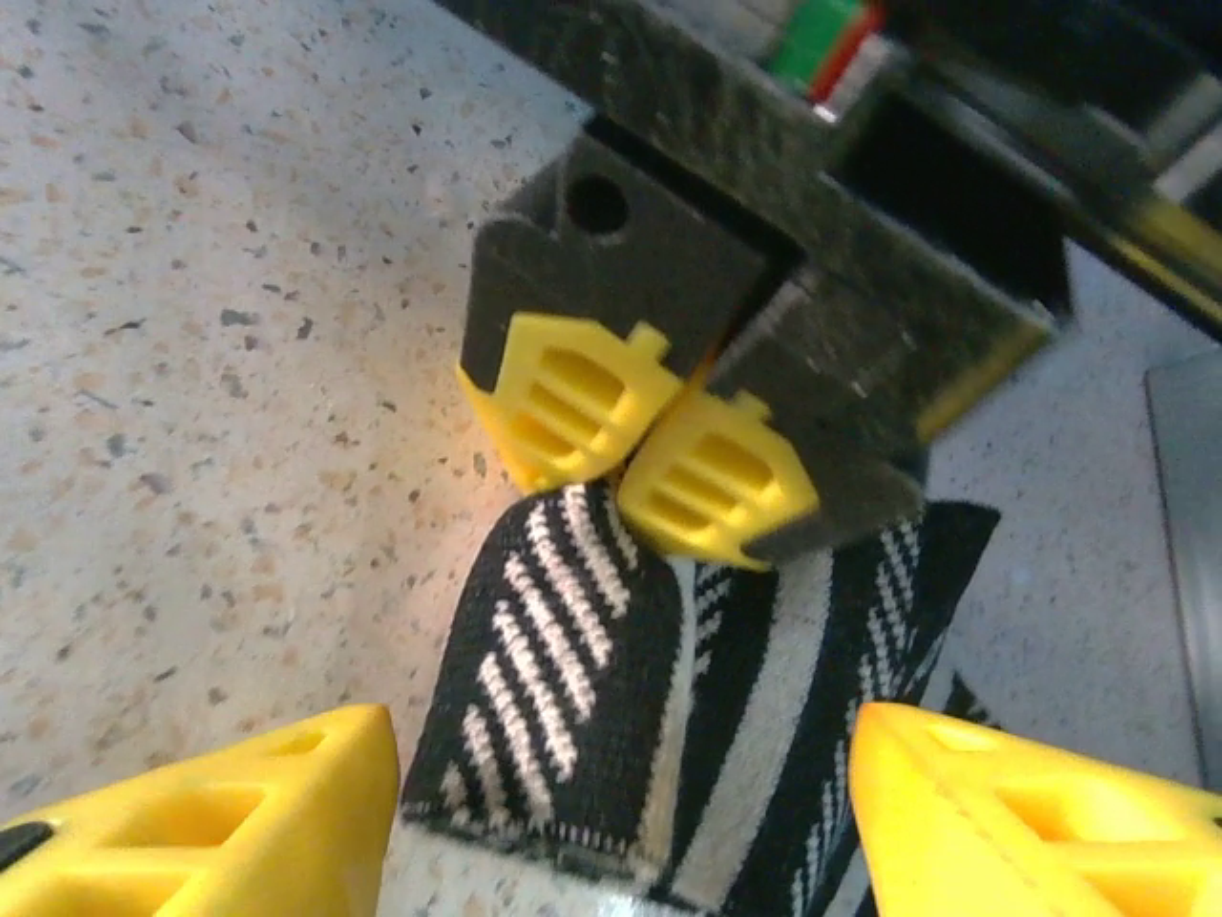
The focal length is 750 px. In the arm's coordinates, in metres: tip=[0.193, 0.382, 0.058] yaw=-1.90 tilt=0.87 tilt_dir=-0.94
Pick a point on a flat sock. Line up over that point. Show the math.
Flat sock: pixel (573, 667)
Spot straight below the gripper: (598, 738)
Error right in the image: about -0.001 m
Error up in the image: about 0.009 m
Image right, in the arm's axes = (cos(yaw), sin(yaw)) = (cos(-1.90), sin(-1.90)) = (-0.323, -0.946)
Image up, in the arm's axes = (-sin(yaw), cos(yaw)) = (0.946, -0.323)
Move = error right * image right + error up * image up = -0.001 * (-0.323, -0.946) + 0.009 * (0.946, -0.323) = (0.009, -0.002) m
Goal = tip + move = (0.193, 0.382) + (0.009, -0.002) = (0.202, 0.380) m
Distance to move = sqrt(0.009^2 + (-0.002)^2) = 0.009 m
Lined up before the move (within 0.02 m)? 0.009 < 0.02, so yes
